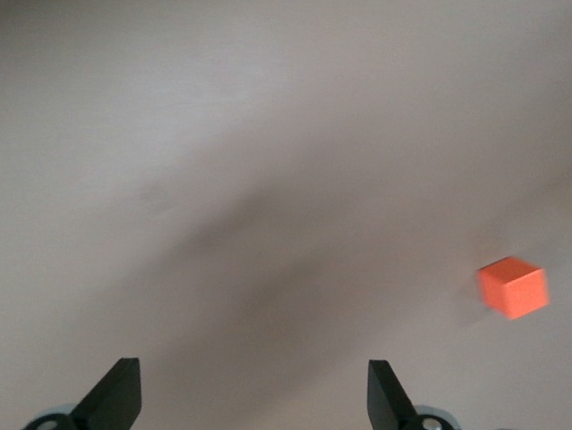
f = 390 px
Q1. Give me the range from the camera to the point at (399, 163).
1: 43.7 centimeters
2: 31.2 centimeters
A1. 1

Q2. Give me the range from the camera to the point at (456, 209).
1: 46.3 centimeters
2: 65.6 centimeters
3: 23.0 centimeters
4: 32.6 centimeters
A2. 1

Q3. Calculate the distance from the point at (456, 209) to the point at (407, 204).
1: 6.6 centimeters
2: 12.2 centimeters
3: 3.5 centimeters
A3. 1

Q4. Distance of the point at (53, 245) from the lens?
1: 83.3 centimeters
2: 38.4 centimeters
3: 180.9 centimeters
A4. 2

